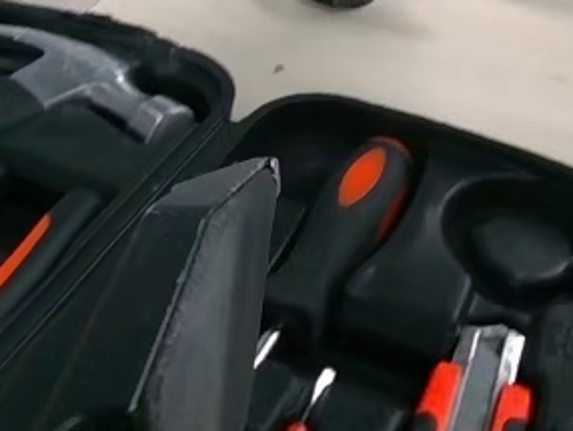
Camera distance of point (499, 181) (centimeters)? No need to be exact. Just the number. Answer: 27
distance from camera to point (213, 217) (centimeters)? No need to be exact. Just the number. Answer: 8
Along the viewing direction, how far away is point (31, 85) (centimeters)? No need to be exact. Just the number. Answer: 30
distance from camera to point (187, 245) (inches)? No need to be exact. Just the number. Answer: 3
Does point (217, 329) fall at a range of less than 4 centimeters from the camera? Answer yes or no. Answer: No.
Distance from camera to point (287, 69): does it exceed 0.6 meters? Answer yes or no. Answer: No.
